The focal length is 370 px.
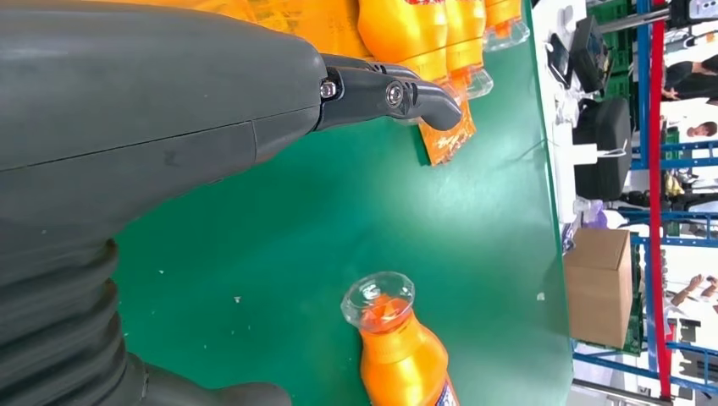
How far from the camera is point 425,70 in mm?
298
